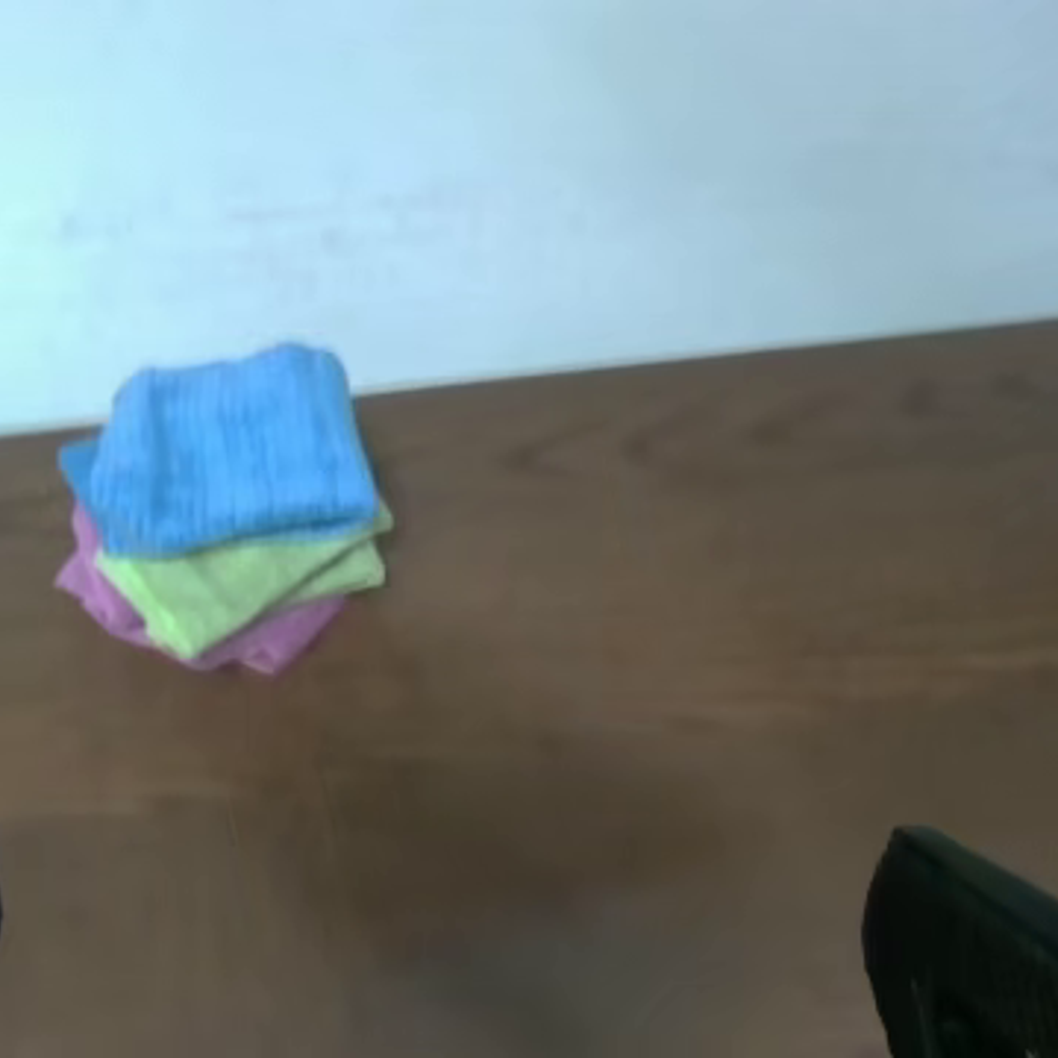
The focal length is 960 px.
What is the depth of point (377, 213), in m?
0.724
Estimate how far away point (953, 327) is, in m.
0.861
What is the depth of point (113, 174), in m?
0.675
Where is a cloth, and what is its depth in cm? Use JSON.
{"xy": [227, 459], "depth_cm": 55.4}
